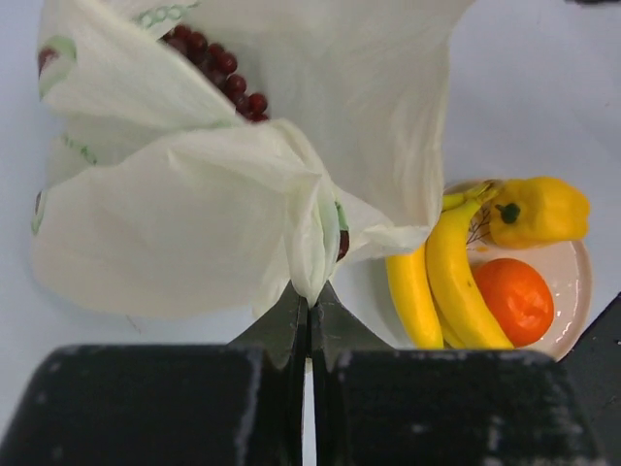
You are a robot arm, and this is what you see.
which is deeper point (26,406) or point (13,258)
Reply in plain English. My answer is point (13,258).
closer to camera: point (597,164) or point (322,318)? Reply in plain English. Going with point (322,318).
Give me the depth of point (279,92). In centimetres, please. A rough figure will do. Reply in plain English. 39 centimeters from the camera.
For this image, determine the depth of point (483,226). In centimetres, please. A rough figure will do. Reply in plain English. 40 centimeters, roughly.
Along the viewing direction, how far away is point (24,177)? In centimetres, please. A rough figure will do. Reply in plain English. I'd say 37 centimeters.
